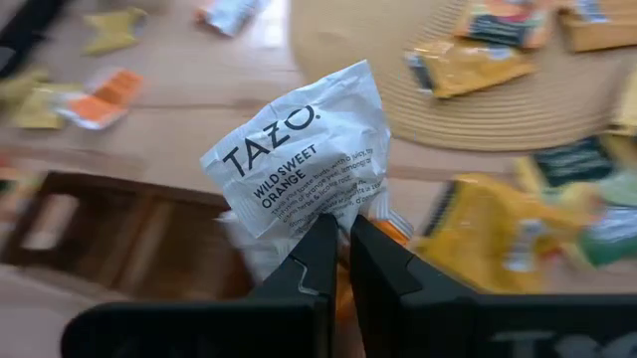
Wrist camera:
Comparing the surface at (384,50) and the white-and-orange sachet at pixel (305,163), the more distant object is the surface at (384,50).
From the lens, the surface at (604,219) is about 7 inches away.
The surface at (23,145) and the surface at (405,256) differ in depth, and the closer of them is the surface at (405,256).
